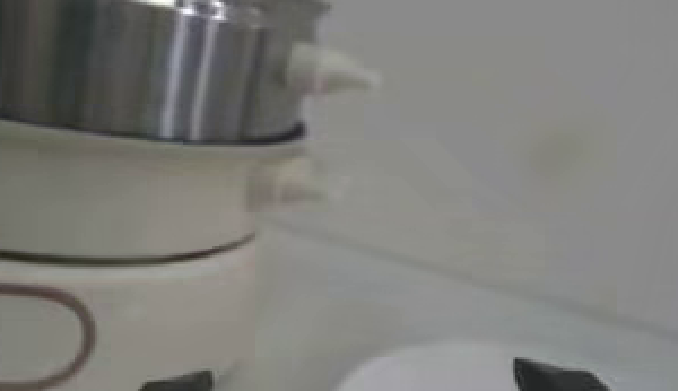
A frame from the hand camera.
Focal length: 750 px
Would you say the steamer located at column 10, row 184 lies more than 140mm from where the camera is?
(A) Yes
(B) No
A
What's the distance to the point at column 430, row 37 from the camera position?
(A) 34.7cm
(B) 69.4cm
B
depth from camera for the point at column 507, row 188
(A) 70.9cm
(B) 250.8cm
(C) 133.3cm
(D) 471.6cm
A
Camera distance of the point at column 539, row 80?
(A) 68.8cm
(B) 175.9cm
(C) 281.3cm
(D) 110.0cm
A
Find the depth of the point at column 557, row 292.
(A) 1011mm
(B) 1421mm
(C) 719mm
C
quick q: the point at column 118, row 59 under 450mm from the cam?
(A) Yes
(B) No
A
